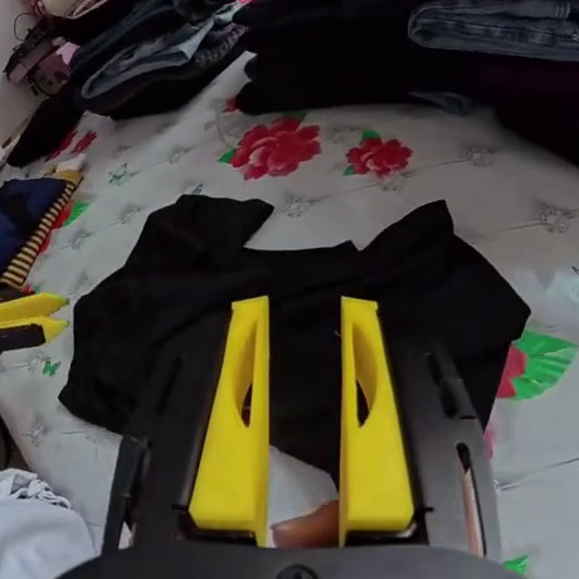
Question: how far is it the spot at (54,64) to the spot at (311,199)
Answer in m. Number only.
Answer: 1.12

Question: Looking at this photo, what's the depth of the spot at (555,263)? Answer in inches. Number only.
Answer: 11

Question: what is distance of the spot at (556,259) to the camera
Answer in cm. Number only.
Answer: 29

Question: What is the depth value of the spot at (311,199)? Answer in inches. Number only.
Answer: 17

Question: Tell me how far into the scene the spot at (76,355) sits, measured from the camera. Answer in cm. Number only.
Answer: 42

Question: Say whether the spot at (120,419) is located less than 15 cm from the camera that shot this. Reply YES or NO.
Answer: NO

